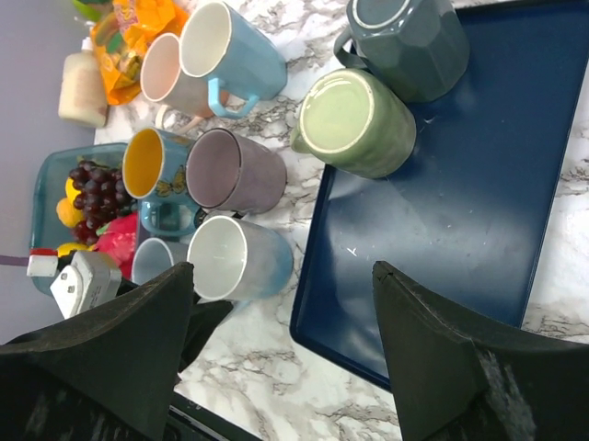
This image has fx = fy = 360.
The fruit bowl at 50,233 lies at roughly 688 mm from the camera.
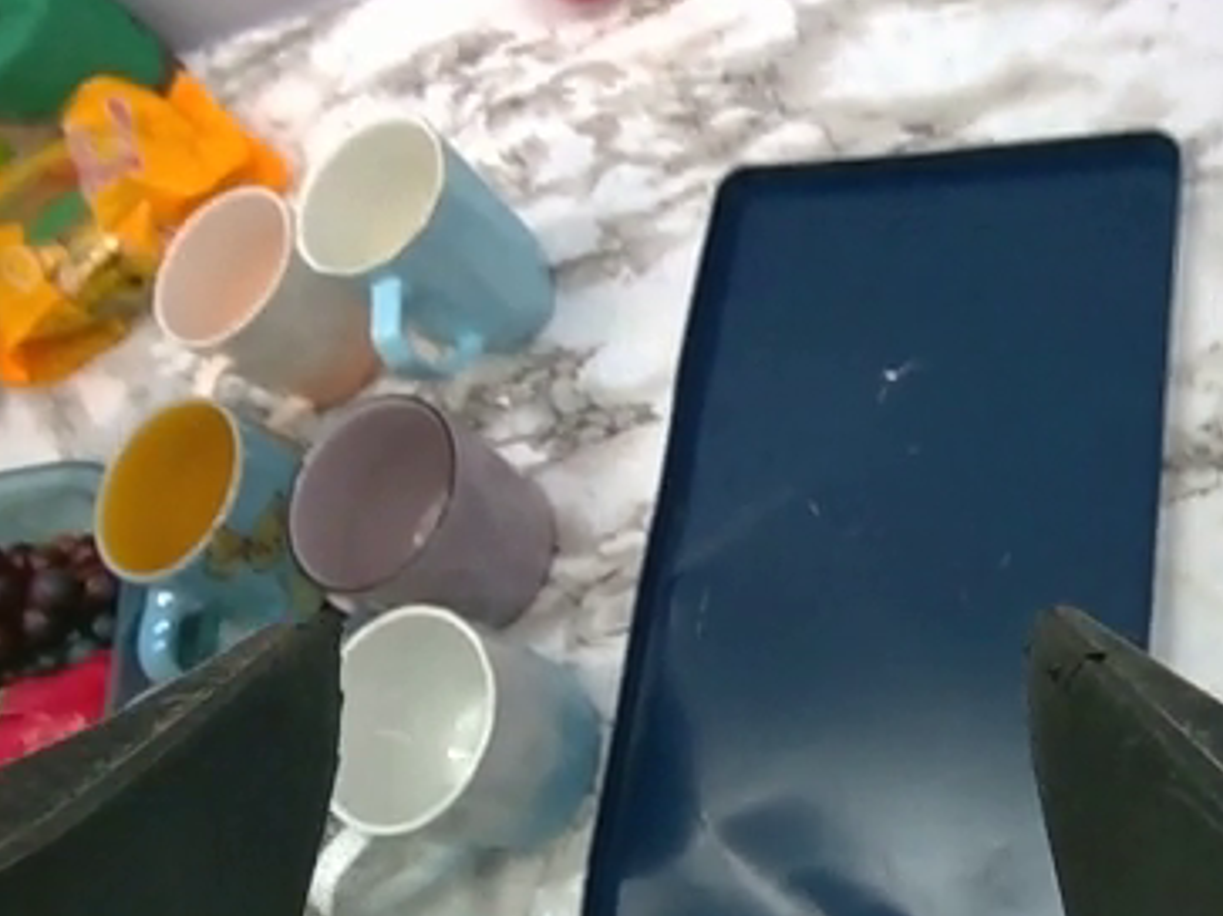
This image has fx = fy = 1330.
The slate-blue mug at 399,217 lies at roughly 621 mm from the camera.
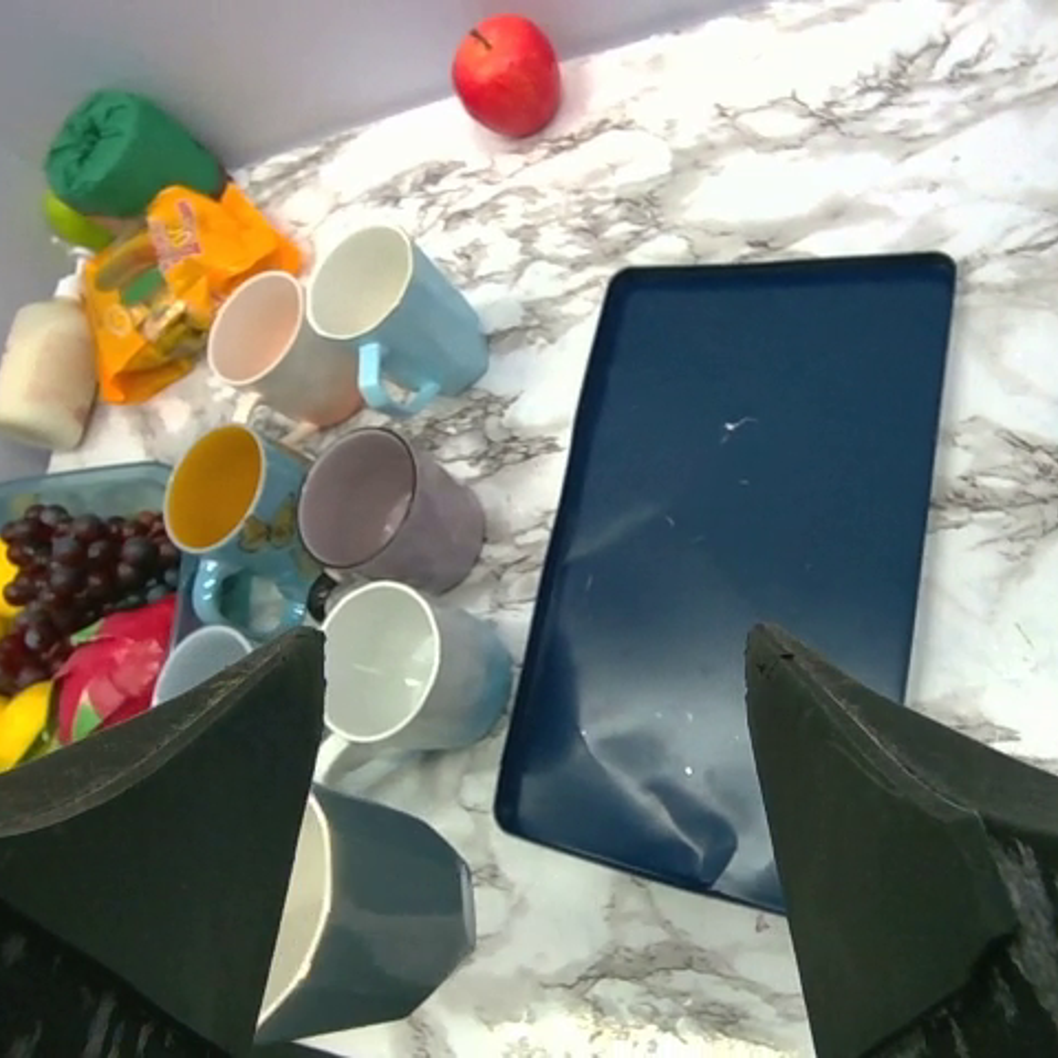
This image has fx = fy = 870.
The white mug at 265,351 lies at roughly 633 mm from the camera.
